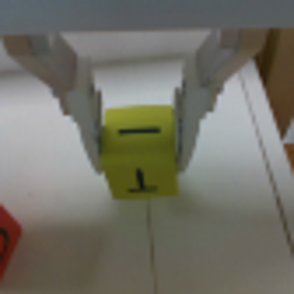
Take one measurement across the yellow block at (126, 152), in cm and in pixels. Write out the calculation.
Actual size: about 3.8 cm
Opposite edges: (102, 154), (172, 150)
Size in pixels = sqrt((172 - 102)^2 + (154 - 150)^2) = 70 px
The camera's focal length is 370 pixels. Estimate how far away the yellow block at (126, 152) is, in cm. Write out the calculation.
Depth = focal length * actual size / size in pixels = 370 * 3.8 / 70 = 20.1 cm
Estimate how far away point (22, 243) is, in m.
0.21
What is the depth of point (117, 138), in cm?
20.5
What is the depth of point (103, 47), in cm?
26.8
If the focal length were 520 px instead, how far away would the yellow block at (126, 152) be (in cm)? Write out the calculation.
Depth = focal length * actual size / size in pixels = 520 * 3.8 / 70 = 28.2 cm
